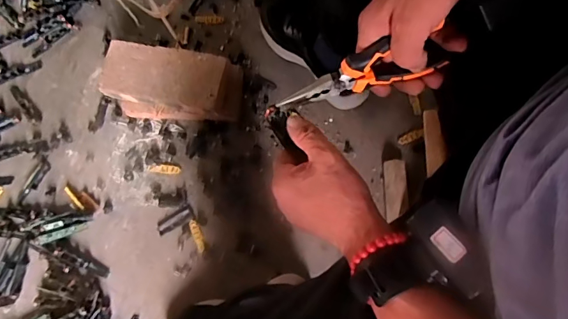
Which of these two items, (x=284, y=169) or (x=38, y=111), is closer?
(x=284, y=169)

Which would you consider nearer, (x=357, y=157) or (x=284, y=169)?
(x=284, y=169)

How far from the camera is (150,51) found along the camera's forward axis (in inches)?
29.42

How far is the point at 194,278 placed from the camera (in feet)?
2.45

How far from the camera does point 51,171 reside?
31.34 inches

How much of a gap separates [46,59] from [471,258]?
0.85 metres

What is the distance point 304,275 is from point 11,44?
28.33 inches

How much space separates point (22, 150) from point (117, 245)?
262mm

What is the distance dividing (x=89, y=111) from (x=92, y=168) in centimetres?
11.4

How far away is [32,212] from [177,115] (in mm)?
315

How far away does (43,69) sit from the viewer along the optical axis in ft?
2.74

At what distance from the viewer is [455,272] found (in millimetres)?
301

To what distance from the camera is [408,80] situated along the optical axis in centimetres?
37.9

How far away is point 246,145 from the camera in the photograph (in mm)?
782

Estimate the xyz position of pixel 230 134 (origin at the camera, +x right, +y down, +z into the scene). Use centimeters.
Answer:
(-10.1, -4.6, 80.1)

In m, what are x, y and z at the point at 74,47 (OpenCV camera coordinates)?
(-0.414, -0.222, 0.844)

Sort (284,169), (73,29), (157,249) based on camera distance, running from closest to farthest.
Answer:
(284,169) → (157,249) → (73,29)

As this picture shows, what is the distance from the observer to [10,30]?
2.763ft

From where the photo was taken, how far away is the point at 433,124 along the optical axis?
0.49 meters

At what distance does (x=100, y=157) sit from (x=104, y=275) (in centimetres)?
21.7

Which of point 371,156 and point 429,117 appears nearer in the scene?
point 429,117

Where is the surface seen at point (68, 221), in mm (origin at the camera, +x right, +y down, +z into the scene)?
(-389, 112, 769)

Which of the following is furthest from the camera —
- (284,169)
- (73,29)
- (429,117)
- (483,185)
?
(73,29)
